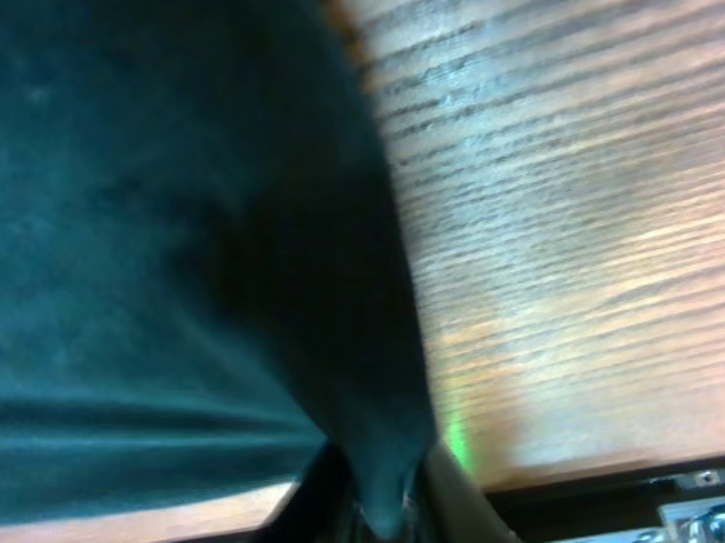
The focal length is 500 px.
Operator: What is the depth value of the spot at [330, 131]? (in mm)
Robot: roughly 73 mm
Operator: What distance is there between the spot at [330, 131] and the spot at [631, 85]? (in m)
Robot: roughly 0.044 m
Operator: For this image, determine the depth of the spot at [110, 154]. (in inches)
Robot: roughly 2.8 in
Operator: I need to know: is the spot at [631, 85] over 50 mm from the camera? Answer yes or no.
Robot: yes
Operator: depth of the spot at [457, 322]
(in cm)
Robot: roughly 12.2 cm
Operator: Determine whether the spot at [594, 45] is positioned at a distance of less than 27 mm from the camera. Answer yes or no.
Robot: no
